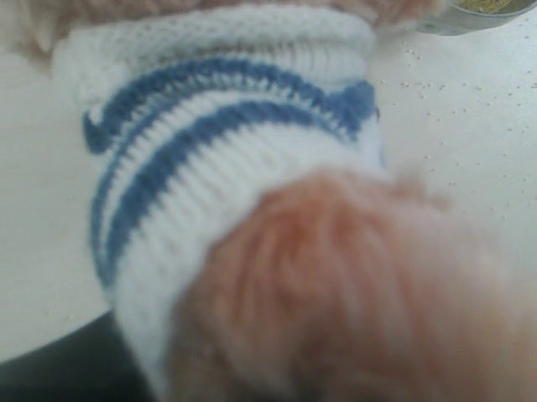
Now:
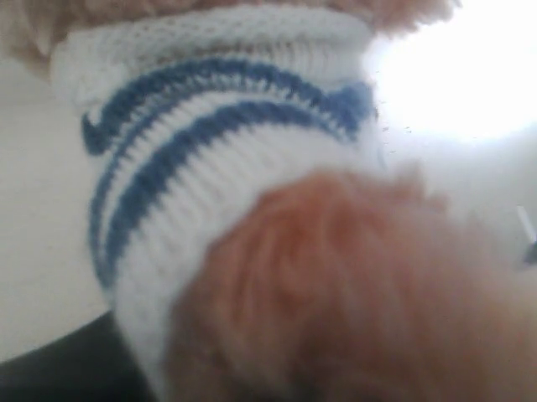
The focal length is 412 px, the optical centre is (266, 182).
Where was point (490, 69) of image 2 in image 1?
out of view
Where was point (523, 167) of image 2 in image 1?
out of view
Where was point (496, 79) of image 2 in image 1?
out of view
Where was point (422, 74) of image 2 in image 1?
out of view
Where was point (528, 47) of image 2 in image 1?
out of view
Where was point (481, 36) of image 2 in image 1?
out of view
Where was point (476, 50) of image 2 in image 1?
out of view
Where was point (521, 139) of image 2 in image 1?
out of view
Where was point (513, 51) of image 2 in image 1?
out of view
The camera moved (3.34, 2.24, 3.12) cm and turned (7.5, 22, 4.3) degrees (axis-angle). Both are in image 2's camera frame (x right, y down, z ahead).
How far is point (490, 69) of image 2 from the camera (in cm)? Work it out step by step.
Match in image 1: out of view, so can't triangulate
Depth ≈ 58.9 cm
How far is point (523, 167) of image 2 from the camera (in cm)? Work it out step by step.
Match in image 1: out of view, so can't triangulate
Depth ≈ 56.7 cm
